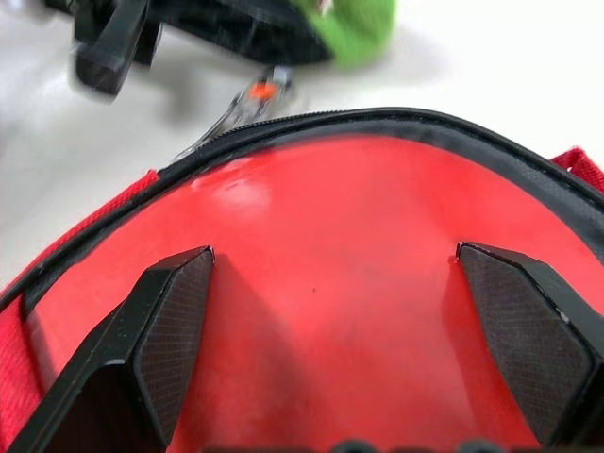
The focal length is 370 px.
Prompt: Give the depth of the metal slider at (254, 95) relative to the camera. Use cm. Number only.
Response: 16.7

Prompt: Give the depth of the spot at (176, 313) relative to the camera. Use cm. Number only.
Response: 7.5

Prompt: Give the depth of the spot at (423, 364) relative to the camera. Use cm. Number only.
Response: 8.9

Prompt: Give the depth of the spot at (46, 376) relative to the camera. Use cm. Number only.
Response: 8.5

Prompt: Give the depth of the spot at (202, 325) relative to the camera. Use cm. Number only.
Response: 9.4

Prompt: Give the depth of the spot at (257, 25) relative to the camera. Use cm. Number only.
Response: 14.4

